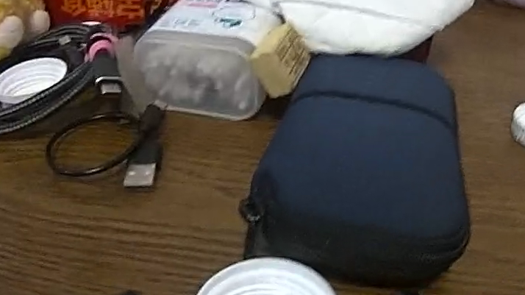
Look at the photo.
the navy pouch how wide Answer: ~6.6cm
